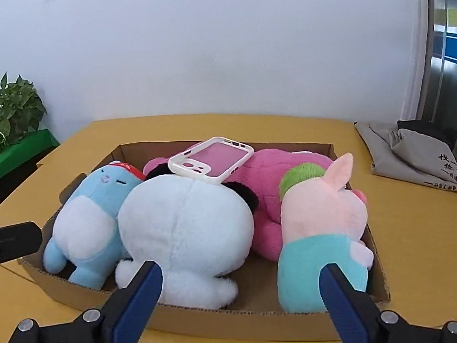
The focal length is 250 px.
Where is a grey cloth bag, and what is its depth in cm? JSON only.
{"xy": [407, 155], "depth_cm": 52.8}
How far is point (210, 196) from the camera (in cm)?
26.5
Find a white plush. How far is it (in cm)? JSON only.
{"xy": [194, 227], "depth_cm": 24.2}
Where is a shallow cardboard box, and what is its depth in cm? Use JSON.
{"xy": [255, 316], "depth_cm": 20.5}
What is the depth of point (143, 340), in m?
0.25
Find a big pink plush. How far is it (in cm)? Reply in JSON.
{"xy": [262, 174], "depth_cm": 36.1}
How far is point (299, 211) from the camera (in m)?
0.26
